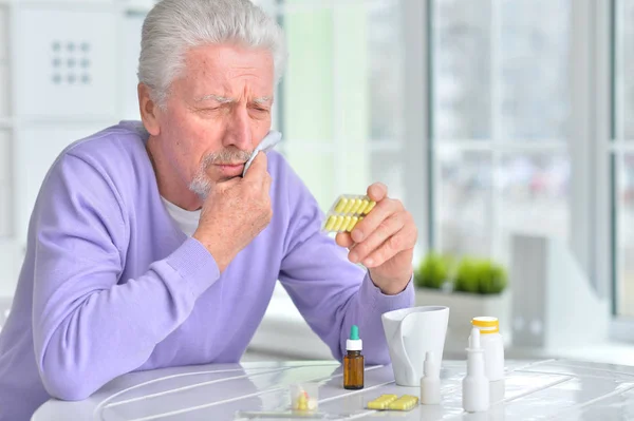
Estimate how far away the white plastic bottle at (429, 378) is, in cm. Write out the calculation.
Edge pixels: (430, 351), (430, 404)
True size ≈ 6.9 cm
Size in pixels = 404 - 351 = 53 px
Focal length ≈ 2140 px
Distance from the camera = focal length × true size / size in pixels = 2140 × 6.9 / 53 = 278.6 cm
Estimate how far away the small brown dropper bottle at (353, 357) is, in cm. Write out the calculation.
Edge pixels: (353, 324), (353, 389)
True size ≈ 8.7 cm
Size in pixels = 389 - 324 = 65 px
Distance from the camera = focal length × true size / size in pixels = 2140 × 8.7 / 65 = 286.4 cm
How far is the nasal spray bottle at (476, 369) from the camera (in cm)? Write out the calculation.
Edge pixels: (475, 326), (474, 412)
True size ≈ 10.9 cm
Size in pixels = √((475 - 474)² + (412 - 326)²) = 86 px
Distance from the camera = focal length × true size / size in pixels = 2140 × 10.9 / 86 = 271.2 cm
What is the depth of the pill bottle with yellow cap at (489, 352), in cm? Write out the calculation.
Edge pixels: (483, 316), (500, 379)
True size ≈ 8.9 cm
Size in pixels = √((500 - 483)² + (379 - 316)²) = 65 px
Distance from the camera = focal length × true size / size in pixels = 2140 × 8.9 / 65 = 293.0 cm
